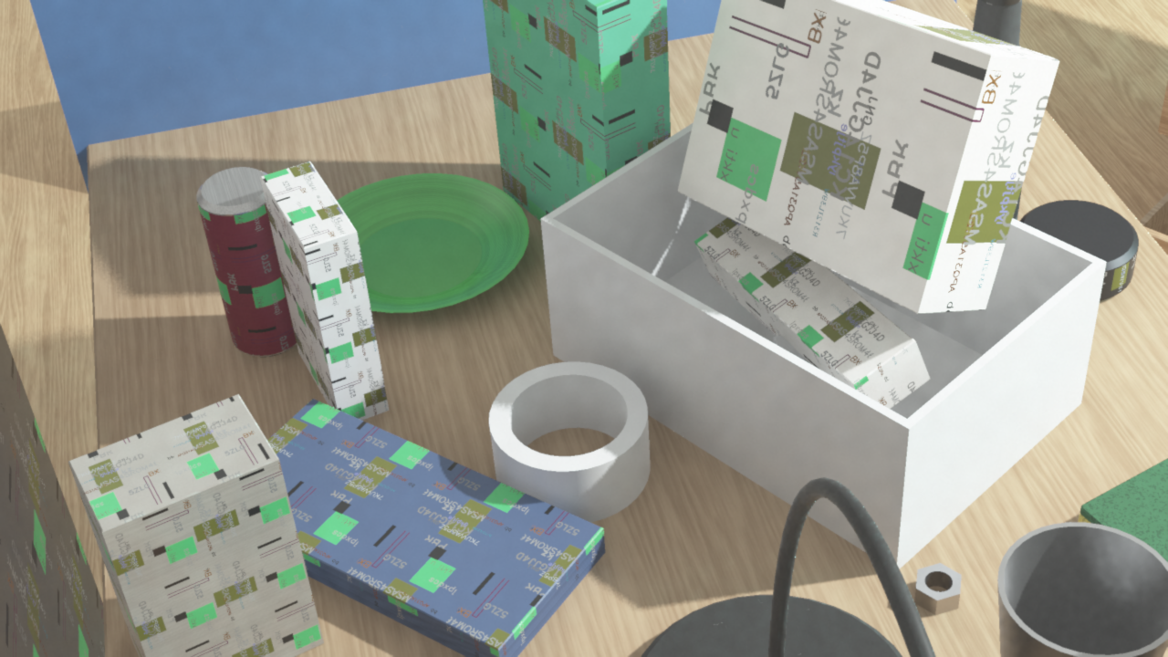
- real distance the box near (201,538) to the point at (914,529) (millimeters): 419
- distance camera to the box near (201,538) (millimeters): 922
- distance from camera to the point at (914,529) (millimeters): 1028
